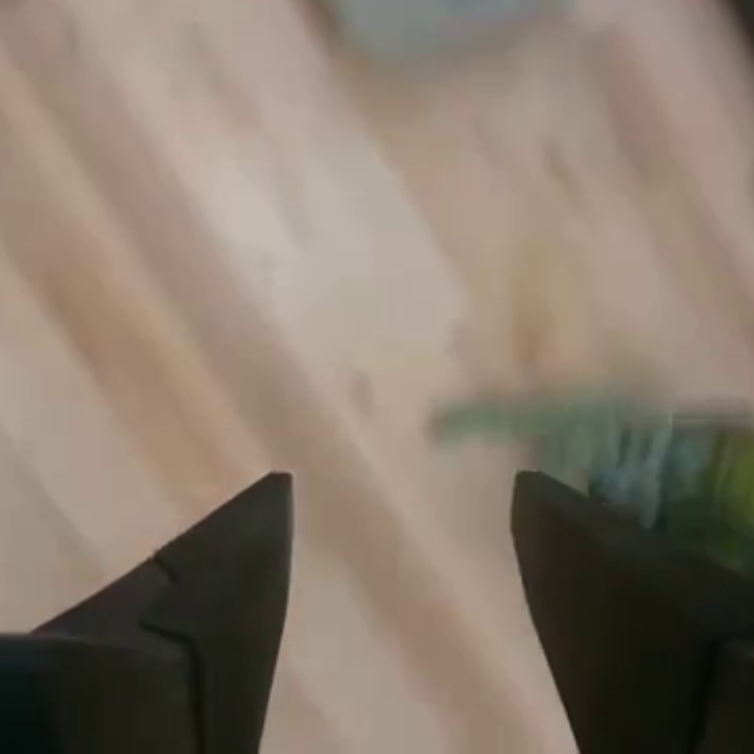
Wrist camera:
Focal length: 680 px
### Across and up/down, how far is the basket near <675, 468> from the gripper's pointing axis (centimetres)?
right 13.8 cm and down 8.6 cm

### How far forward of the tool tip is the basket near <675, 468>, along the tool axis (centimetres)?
about 17.1 cm

